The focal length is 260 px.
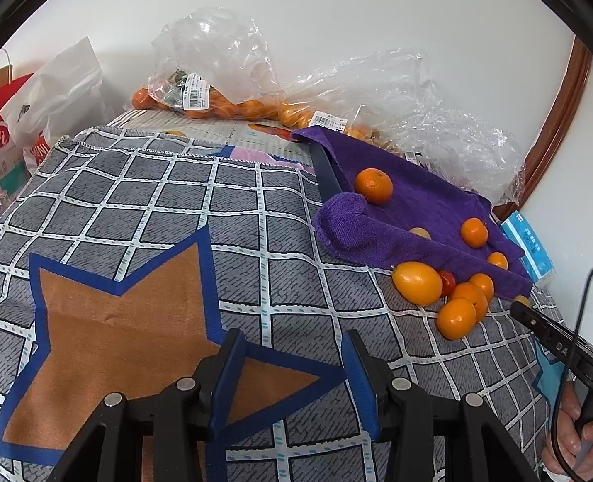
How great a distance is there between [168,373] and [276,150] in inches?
10.43

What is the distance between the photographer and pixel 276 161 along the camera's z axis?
10.65 inches

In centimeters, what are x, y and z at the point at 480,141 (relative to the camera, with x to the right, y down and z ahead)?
(31.0, -18.0, 32.6)

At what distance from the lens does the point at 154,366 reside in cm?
8.9

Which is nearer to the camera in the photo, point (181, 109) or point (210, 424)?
point (210, 424)

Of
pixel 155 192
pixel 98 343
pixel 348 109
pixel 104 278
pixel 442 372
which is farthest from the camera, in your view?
pixel 348 109

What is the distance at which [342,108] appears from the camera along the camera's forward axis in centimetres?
37.8

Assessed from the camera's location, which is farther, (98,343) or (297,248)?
(297,248)

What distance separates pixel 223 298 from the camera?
0.127 metres

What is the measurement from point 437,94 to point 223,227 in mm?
515

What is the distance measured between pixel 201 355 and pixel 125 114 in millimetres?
369

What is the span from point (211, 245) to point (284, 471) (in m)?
0.128

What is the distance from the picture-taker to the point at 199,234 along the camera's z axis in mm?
155

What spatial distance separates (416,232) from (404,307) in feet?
0.242

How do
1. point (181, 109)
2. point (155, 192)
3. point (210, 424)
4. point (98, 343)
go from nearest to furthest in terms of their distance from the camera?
1. point (210, 424)
2. point (98, 343)
3. point (155, 192)
4. point (181, 109)

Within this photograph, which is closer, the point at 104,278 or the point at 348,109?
the point at 104,278

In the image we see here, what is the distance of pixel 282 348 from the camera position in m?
0.118

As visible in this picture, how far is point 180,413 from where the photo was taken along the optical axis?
5.5cm

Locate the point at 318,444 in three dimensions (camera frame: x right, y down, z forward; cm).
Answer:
(1.0, 8.6, 8.4)

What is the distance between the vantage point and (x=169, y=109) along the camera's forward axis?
0.315 m

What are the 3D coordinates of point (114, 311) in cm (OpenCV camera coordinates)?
(-9.0, 3.2, 9.9)

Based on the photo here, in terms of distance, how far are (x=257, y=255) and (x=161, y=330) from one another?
0.073 m

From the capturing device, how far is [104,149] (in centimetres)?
19.3
